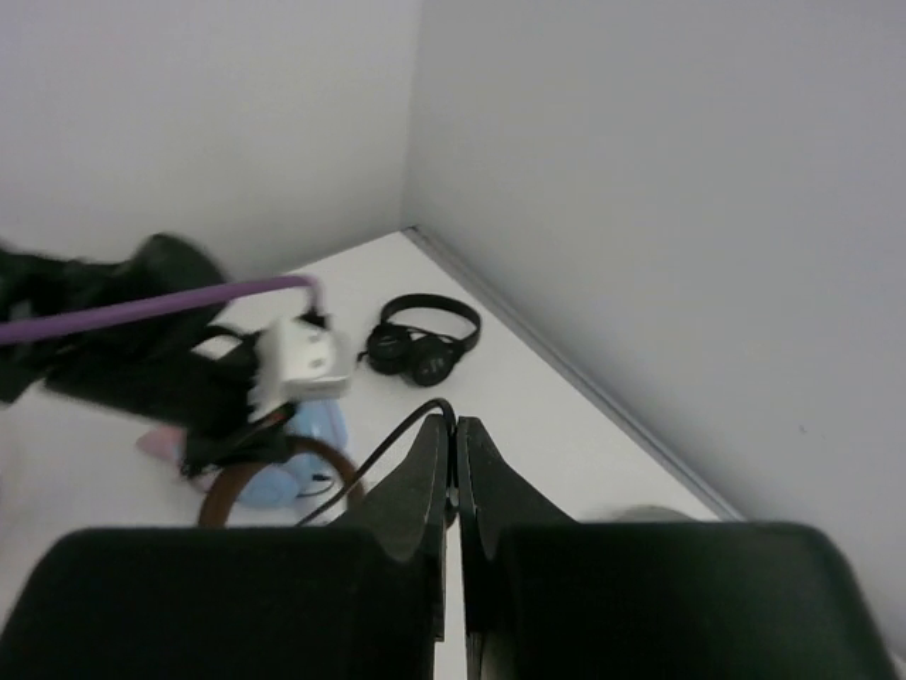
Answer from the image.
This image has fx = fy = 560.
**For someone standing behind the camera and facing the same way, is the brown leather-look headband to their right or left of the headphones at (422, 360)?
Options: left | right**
left

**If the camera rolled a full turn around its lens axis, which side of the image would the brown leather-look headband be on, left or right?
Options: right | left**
left

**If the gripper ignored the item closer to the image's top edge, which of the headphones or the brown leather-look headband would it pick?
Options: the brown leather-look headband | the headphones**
the brown leather-look headband

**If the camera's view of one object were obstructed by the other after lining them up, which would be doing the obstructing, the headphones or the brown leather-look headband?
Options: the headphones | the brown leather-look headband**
the brown leather-look headband

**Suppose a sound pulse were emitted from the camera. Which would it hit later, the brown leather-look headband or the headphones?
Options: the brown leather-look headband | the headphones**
the headphones

